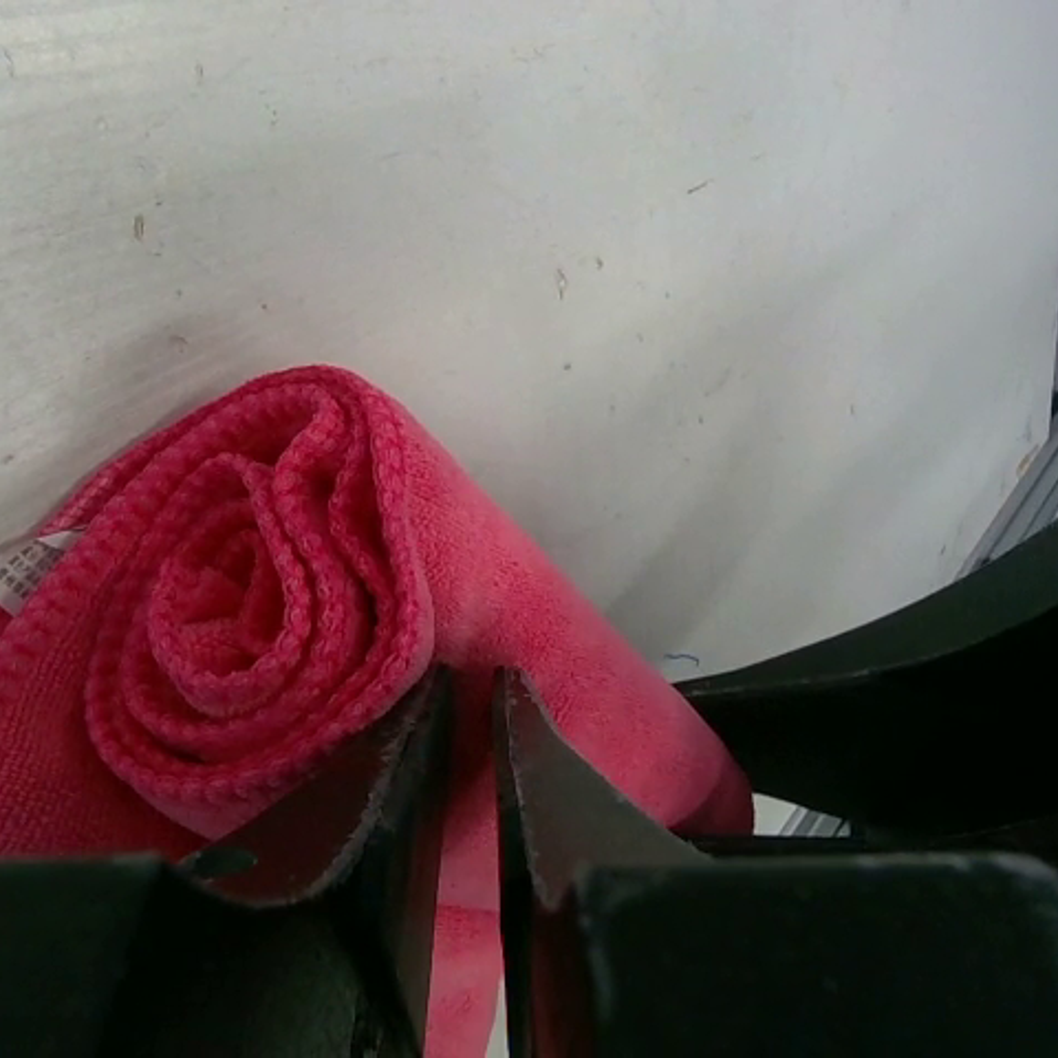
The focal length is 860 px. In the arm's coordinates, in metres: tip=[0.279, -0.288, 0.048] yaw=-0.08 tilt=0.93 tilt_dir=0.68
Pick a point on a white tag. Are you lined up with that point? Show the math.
White tag: pixel (12, 578)
Spot straight below the gripper: (471, 677)
Gap right in the image ~ -0.059 m
Gap up in the image ~ 0.022 m
Image right, in the arm's axes = (cos(yaw), sin(yaw)) = (cos(-0.08), sin(-0.08)) = (0.997, -0.080)
Image up, in the arm's axes = (-sin(yaw), cos(yaw)) = (0.080, 0.997)
Move = gap right * image right + gap up * image up = -0.059 * (0.997, -0.080) + 0.022 * (0.080, 0.997) = (-0.057, 0.027) m
Goal = tip + move = (0.279, -0.288) + (-0.057, 0.027) = (0.222, -0.261) m
Distance to move = sqrt((-0.057)**2 + 0.027**2) = 0.063 m
Lined up (within 0.02 m)? 0.063 >= 0.02, so no
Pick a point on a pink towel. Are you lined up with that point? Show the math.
Pink towel: pixel (276, 563)
Spot straight below the gripper: (471, 677)
Gap right in the image ~ -0.033 m
Gap up in the image ~ 0.026 m
Image right, in the arm's axes = (cos(yaw), sin(yaw)) = (cos(-0.08), sin(-0.08)) = (0.997, -0.080)
Image up, in the arm's axes = (-sin(yaw), cos(yaw)) = (0.080, 0.997)
Move = gap right * image right + gap up * image up = -0.033 * (0.997, -0.080) + 0.026 * (0.080, 0.997) = (-0.031, 0.029) m
Goal = tip + move = (0.279, -0.288) + (-0.031, 0.029) = (0.248, -0.259) m
Distance to move = sqrt((-0.031)**2 + 0.029**2) = 0.042 m
Lined up (within 0.02 m)? 0.042 >= 0.02, so no
